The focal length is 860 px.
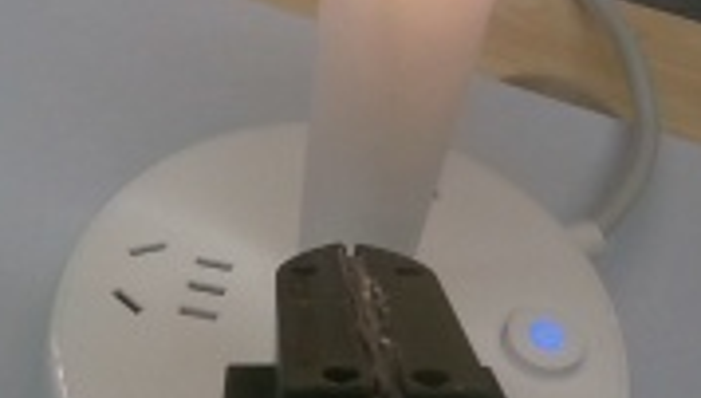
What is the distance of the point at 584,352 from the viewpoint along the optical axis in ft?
0.561

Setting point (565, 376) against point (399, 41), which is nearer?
point (399, 41)

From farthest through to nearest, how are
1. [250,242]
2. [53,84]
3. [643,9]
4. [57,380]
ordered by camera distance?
[643,9], [53,84], [250,242], [57,380]

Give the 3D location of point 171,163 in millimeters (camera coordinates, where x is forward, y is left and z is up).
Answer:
(192, 41, 8)

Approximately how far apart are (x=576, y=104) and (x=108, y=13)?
0.157 m

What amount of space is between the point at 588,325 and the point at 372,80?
3.42 inches

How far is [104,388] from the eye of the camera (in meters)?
0.151

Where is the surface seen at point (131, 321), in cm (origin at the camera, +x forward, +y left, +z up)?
(16.2, 4.3, -2.4)

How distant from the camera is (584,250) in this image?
0.202 m

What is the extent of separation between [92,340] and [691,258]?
160 millimetres

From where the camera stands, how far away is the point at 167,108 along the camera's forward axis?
9.72 inches

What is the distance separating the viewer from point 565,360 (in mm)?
168

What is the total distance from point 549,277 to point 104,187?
116 mm

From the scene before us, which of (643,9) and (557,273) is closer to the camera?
(557,273)

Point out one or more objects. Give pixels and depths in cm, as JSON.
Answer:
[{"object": "glowing stem", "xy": [403, 21], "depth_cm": 10.6}, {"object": "small blue-lit button", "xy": [545, 332], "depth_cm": 17.2}]

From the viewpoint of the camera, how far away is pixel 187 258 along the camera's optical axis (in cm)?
17.4

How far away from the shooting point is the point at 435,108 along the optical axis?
11.9 centimetres

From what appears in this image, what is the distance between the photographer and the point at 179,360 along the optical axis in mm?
157
